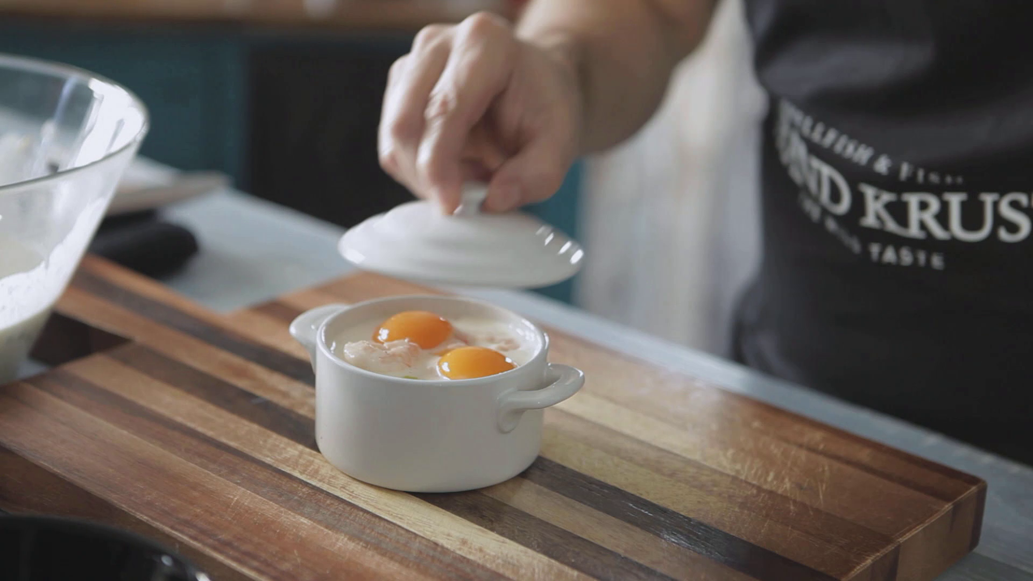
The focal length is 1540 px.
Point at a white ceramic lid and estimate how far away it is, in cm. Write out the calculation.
Position in the image: (462, 246)
Edge pixels: (342, 238), (584, 254)
Apparent size = sqrt((584 - 342)^2 + (254 - 238)^2) = 243 px
Real size: about 10.7 cm
Depth = focal length * real size / apparent size = 1540 * 10.7 / 243 = 67.8 cm
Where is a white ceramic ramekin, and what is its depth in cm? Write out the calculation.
Position in the image: (429, 409)
Edge pixels: (317, 389), (540, 420)
Apparent size = sqrt((540 - 317)^2 + (420 - 389)^2) = 225 px
Real size: about 10.0 cm
Depth = focal length * real size / apparent size = 1540 * 10.0 / 225 = 68.4 cm
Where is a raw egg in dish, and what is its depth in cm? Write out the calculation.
Position in the image: (473, 363)
Edge pixels: (438, 364), (515, 363)
Apparent size = sqrt((515 - 438)^2 + (364 - 363)^2) = 77 px
Real size: about 3.4 cm
Depth = focal length * real size / apparent size = 1540 * 3.4 / 77 = 68.0 cm
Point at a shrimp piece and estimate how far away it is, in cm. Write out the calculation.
Position in the image: (382, 356)
Edge pixels: (343, 354), (418, 356)
Apparent size = sqrt((418 - 343)^2 + (356 - 354)^2) = 75 px
Real size: about 3.4 cm
Depth = focal length * real size / apparent size = 1540 * 3.4 / 75 = 69.8 cm
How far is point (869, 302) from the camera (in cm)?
91.6
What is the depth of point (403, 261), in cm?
66.2
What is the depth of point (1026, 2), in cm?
81.9
